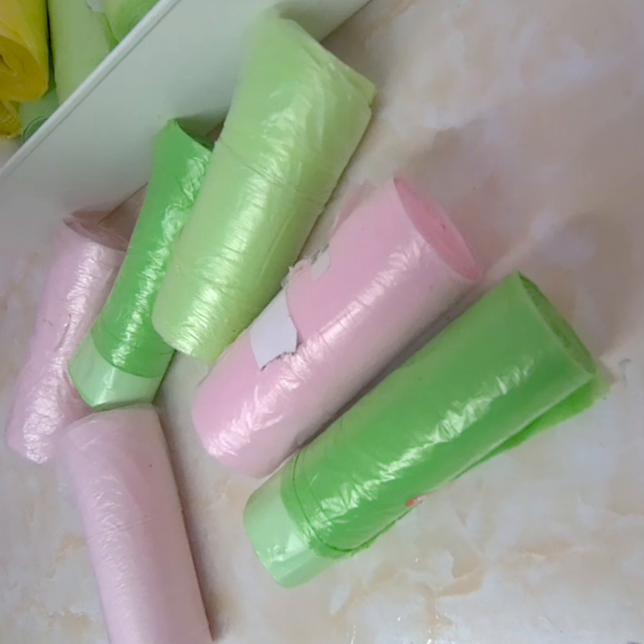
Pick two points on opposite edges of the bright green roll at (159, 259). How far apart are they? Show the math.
True span ≈ 14.3 cm
Endpoints: (103, 407), (203, 144)
Span in pixels = √((203 − 103)² + (407 − 144)²) = 281 px
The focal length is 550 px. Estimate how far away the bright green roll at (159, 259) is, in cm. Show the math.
Depth = focal length × true span / span in pixels = 550 × 14.3 / 281 = 28.0 cm
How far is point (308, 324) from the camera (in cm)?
20.8
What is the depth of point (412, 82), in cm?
23.7
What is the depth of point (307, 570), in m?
0.226
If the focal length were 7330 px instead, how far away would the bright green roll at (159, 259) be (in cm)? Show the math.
Depth = focal length × true span / span in pixels = 7330 × 14.3 / 281 = 373.0 cm
